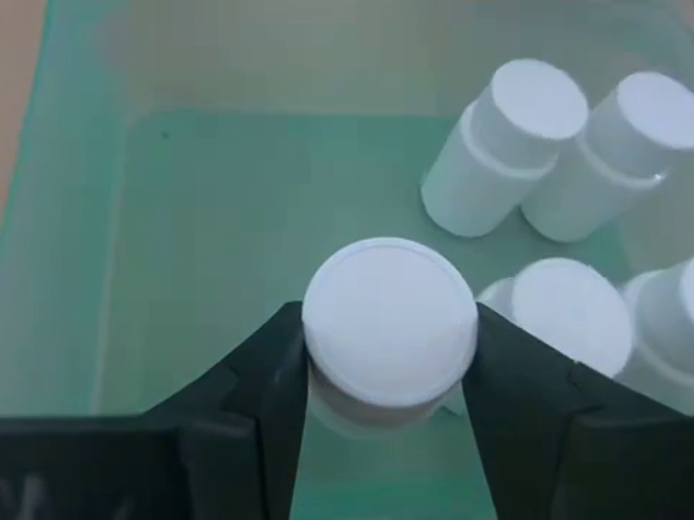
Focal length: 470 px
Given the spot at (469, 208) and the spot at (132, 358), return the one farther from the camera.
The spot at (469, 208)
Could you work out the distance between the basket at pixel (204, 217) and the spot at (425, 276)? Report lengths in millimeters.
About 127 millimetres
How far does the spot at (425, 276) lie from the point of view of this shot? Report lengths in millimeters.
About 99 millimetres
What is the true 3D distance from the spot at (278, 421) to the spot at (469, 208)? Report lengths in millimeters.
About 145 millimetres
